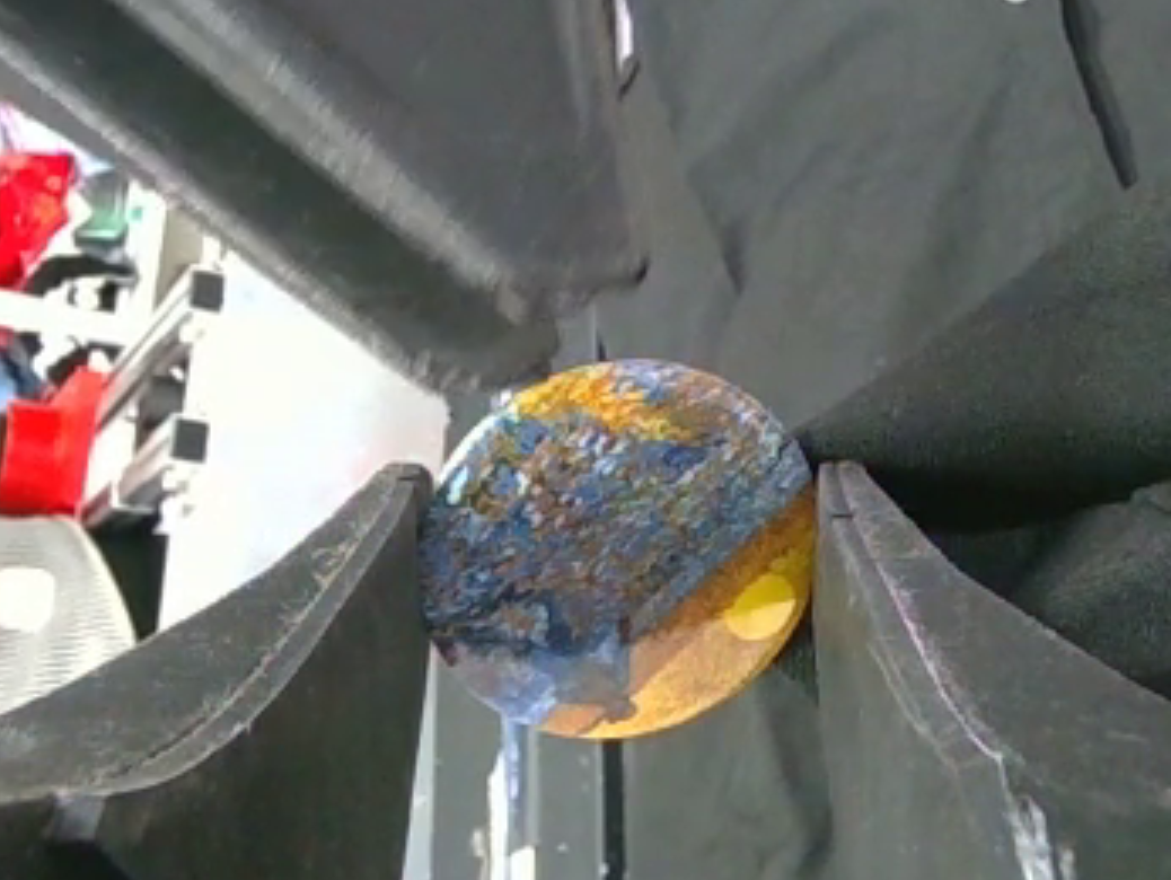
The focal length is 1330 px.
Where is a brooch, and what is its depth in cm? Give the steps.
Location: (621, 546)
Edges: (610, 364), (629, 736)
Apparent size = sqrt((629 - 610)^2 + (736 - 364)^2) = 372 px
Physical size ≈ 4.1 cm
Distance from the camera = focal length * physical size / apparent size = 1330 * 4.1 / 372 = 14.7 cm
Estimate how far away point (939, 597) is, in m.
0.103
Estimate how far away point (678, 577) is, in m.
0.139
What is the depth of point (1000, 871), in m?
0.064
